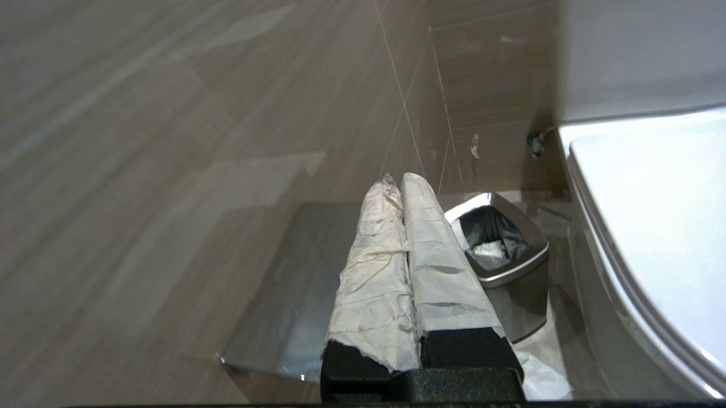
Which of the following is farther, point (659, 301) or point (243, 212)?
point (659, 301)

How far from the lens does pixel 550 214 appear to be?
3.684ft

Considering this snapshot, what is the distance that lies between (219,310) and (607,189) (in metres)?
0.572

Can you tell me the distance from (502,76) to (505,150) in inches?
9.34

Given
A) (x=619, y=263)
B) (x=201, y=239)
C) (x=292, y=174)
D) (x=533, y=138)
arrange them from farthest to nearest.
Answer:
1. (x=533, y=138)
2. (x=619, y=263)
3. (x=292, y=174)
4. (x=201, y=239)

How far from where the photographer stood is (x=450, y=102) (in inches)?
41.28

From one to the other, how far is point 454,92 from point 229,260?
0.897 m

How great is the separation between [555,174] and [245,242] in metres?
1.071

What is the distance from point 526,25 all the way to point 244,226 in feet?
2.781

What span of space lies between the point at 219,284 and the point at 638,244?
0.520 meters

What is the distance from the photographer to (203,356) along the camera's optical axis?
0.847 feet

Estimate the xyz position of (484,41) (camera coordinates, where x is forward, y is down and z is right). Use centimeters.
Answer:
(90.5, -41.0, 29.3)

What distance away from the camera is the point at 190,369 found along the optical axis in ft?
0.815

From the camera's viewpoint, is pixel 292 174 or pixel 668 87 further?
pixel 668 87

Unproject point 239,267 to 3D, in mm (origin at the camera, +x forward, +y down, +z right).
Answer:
(292, 47, -99)

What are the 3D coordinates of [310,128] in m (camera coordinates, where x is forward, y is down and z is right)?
(0.392, -0.085, -0.058)

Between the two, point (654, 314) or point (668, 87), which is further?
point (668, 87)

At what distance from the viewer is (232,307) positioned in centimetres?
28.5

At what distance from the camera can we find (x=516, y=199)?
3.921 feet

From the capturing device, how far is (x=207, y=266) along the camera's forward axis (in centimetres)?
26.5

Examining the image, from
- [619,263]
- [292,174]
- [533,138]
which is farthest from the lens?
[533,138]

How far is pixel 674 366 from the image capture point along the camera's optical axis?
421mm

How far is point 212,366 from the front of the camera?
0.265 m
